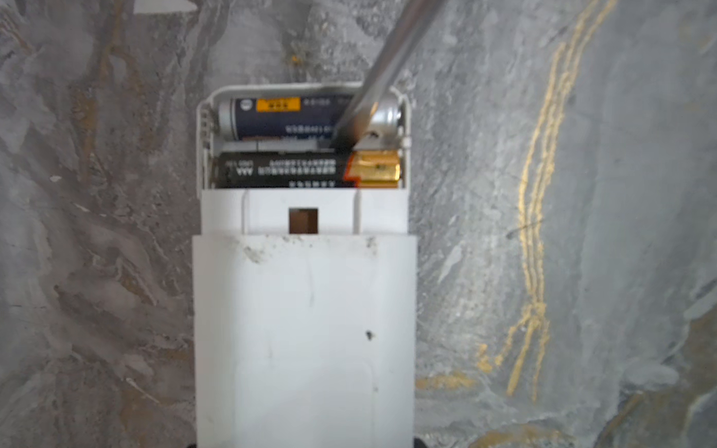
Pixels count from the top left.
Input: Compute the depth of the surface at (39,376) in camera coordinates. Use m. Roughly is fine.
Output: ~0.11 m.
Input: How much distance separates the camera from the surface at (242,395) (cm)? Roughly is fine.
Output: ~7 cm.
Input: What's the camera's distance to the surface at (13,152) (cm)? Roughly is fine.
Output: ~10 cm.
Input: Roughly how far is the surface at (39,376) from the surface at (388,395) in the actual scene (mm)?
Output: ~135 mm.
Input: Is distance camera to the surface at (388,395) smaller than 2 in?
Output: No.
